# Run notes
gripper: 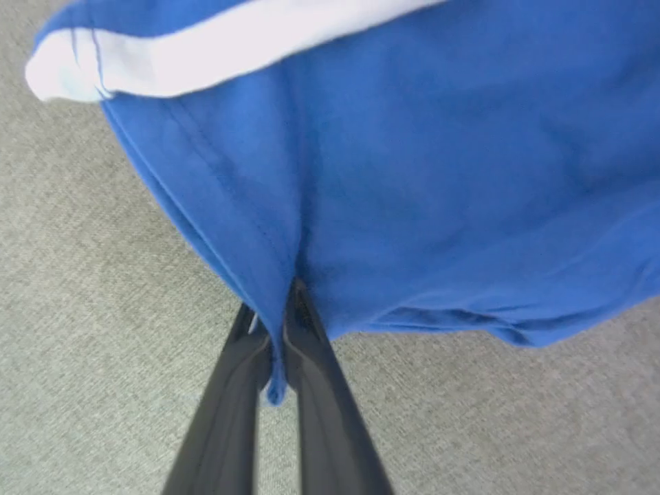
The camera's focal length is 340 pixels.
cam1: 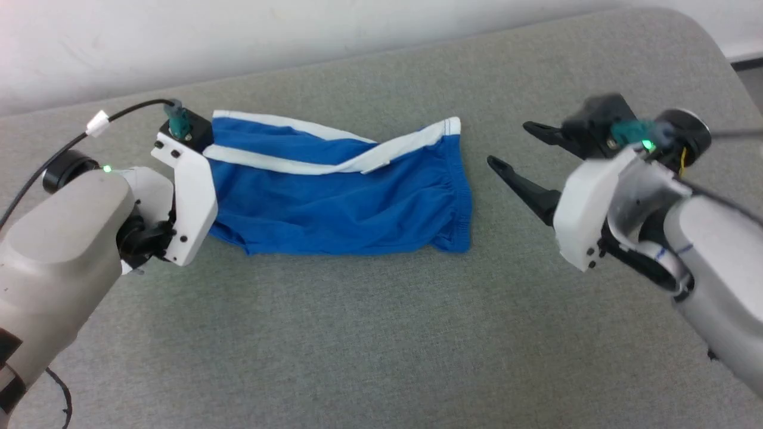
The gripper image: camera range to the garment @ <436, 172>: 11.2 cm
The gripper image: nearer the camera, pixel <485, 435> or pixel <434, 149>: pixel <434, 149>
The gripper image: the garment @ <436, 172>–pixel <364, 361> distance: 7.2 cm
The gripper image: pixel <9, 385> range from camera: 13.7 cm
